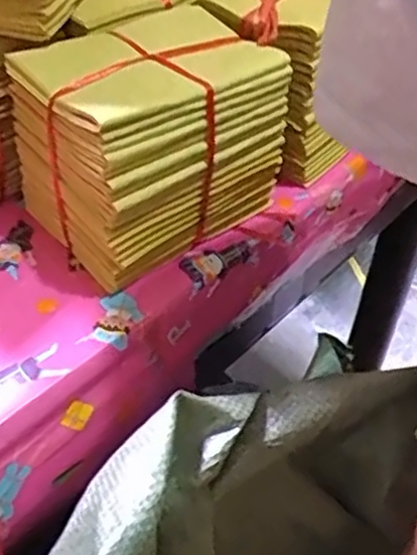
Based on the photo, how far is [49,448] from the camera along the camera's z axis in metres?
0.461

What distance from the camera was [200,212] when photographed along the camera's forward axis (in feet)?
1.644

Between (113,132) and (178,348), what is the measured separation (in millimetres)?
184

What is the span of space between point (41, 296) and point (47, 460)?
112mm

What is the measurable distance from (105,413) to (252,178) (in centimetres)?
20.3

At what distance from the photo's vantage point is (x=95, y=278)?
0.505m

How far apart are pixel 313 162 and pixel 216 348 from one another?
0.177 meters

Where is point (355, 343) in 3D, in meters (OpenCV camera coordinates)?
(0.239, 0.107, 1.106)

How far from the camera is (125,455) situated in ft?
1.323

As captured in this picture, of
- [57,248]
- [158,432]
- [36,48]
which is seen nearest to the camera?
[158,432]

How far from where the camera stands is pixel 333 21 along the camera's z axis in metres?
0.365

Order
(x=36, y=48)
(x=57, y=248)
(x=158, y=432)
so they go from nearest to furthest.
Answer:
(x=158, y=432) < (x=36, y=48) < (x=57, y=248)

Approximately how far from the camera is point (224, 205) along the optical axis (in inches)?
20.42

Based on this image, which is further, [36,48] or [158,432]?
[36,48]

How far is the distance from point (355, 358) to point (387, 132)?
2.537 ft

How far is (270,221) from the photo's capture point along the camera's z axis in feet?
1.839

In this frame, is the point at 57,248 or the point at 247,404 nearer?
the point at 247,404

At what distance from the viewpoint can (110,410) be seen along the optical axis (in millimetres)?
491

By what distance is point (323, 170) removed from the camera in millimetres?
589

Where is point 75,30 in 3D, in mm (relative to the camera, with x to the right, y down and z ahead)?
(-98, -182, 501)

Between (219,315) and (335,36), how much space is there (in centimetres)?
25.0

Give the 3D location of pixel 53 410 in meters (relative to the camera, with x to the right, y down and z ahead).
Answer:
(-0.097, 0.084, 0.450)
